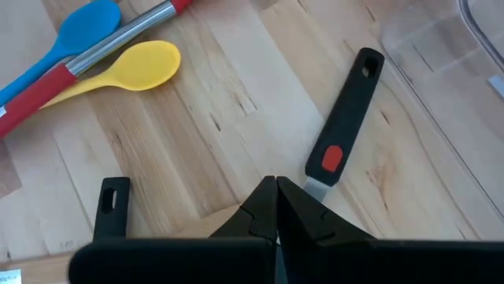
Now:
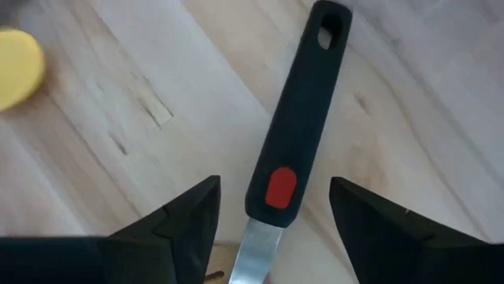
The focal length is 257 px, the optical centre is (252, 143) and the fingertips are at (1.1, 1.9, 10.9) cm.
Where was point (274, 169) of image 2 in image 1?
[329, 146]
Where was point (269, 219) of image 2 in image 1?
[322, 178]
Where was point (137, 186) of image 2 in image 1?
[224, 153]
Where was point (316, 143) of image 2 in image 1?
[355, 135]
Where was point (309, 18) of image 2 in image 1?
[356, 58]
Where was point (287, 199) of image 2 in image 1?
[335, 166]
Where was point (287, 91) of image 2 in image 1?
[340, 100]
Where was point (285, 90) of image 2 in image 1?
[338, 99]
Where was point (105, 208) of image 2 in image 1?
[199, 166]
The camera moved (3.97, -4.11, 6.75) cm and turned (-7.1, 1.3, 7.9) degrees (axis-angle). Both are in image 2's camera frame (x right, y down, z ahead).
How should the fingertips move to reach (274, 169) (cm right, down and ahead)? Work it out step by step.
In image 1: (329, 146)
Lens distortion: small
Corrected for the turn = (329, 146) rotated by (7.1, -1.3, -7.9) degrees = (321, 104)
Disparity in y = 104 - 169 = -65 px
Pixels from centre = 104 - 143 = -39 px
Depth = (focal length · move down - pixels from centre · move ahead) / disparity = (257 · (-4.11) - (-39) · 6.75) / (-65) = (-1056.27 - (-263.25)) / (-65) = -793.02 / (-65) = 12.2 cm
Right of the camera = (x - centre x) · depth / focal length = (274 - 252) · 12.2 / 257 = 1.0 cm
Down from the camera = (y - centre y) · depth / focal length = (169 - 143) · 12.2 / 257 = 1.2 cm
Offset = (right, down, depth) - fingertips = (1.0, 1.2, 12.2) - (1.1, 1.9, 10.9) = (-0.1, -0.7, 1.3) cm
Between the fingers? no
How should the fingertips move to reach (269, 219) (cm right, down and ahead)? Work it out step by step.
In image 1: (322, 178)
Lens distortion: small
Corrected for the turn = (322, 178) rotated by (7.1, -1.3, -7.9) degrees = (317, 137)
Disparity in y = 137 - 219 = -82 px
Pixels from centre = 137 - 143 = -6 px
Depth = (focal length · move down - pixels from centre · move ahead) / disparity = (257 · (-4.11) - (-6) · 6.75) / (-82) = (-1056.27 - (-40.5)) / (-82) = -1015.77 / (-82) = 12.4 cm
Right of the camera = (x - centre x) · depth / focal length = (269 - 252) · 12.4 / 257 = 0.8 cm
Down from the camera = (y - centre y) · depth / focal length = (219 - 143) · 12.4 / 257 = 3.7 cm
Offset = (right, down, depth) - fingertips = (0.8, 3.7, 12.4) - (1.1, 1.9, 10.9) = (-0.3, 1.8, 1.5) cm
Between the fingers? no
